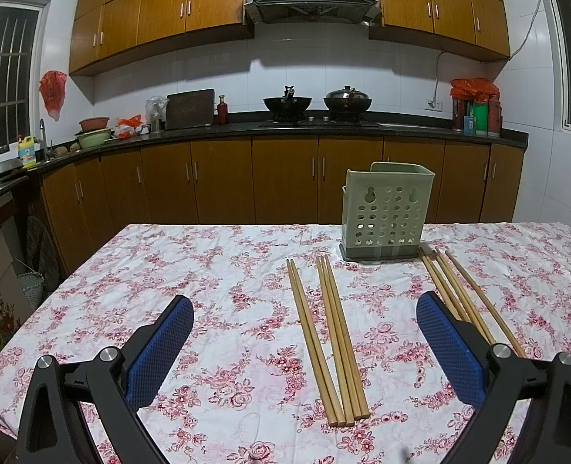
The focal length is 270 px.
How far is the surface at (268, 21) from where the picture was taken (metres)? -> 1.58 metres
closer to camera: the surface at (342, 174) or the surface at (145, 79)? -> the surface at (342, 174)
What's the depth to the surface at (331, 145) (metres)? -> 1.46 metres
